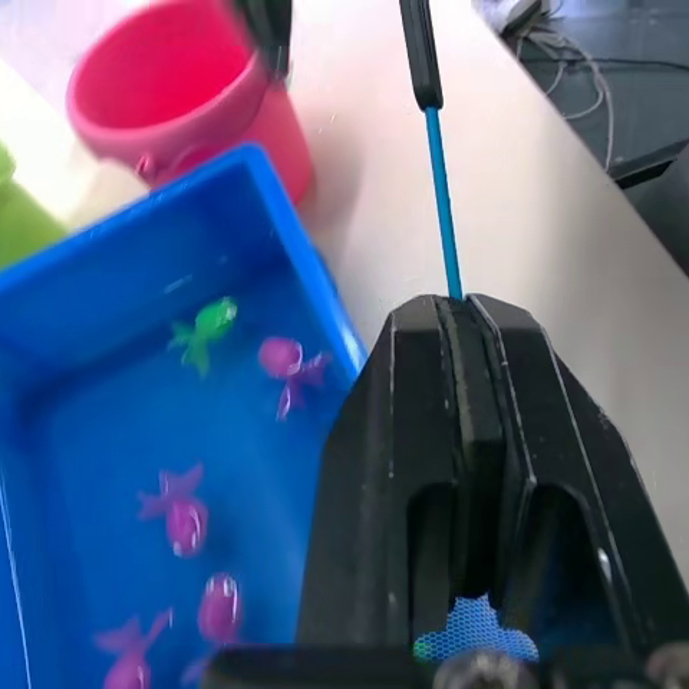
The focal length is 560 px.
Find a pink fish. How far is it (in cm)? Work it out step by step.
Position in the image: (187, 513)
Endpoints: (168, 473), (177, 554)
Size in the image = sqrt((177 - 168)**2 + (554 - 473)**2) = 81 px
Actual size ~ 3.8 cm
Distance from the camera = focal length * actual size / size in the image = 560 * 3.8 / 81 = 26.3 cm
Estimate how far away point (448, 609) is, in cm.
6.3
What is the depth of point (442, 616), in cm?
6.3
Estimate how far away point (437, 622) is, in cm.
6.2
